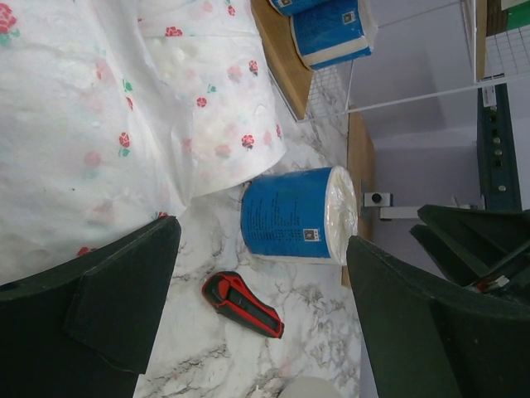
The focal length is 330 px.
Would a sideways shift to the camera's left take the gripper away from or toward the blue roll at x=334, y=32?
Away from

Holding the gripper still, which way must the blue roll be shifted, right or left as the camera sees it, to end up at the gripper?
Left

